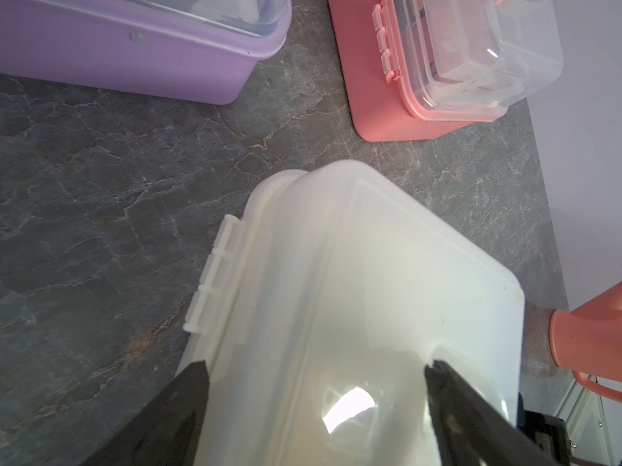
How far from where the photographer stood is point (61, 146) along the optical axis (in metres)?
0.146

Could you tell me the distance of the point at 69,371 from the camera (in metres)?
0.140

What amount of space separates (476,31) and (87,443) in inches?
12.88

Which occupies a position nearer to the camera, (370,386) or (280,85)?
(370,386)

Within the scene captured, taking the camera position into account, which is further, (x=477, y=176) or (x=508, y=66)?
(x=477, y=176)

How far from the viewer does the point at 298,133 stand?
0.745 ft

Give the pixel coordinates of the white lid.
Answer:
[380,274]

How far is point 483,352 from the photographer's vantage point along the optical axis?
127mm

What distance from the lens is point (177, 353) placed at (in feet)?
0.545

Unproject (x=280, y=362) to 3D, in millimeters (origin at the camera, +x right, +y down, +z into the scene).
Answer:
(-9, 35, 76)

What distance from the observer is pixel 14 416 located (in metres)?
0.129

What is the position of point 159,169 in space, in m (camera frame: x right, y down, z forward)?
(-0.098, -0.039, 0.170)

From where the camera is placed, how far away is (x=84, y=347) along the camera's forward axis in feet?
0.472

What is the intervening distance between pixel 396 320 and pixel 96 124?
0.192 m

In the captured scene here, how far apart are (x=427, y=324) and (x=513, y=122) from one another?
0.527m

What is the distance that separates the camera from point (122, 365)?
0.152m

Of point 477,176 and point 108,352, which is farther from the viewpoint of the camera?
point 477,176

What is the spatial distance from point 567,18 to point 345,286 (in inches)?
28.38
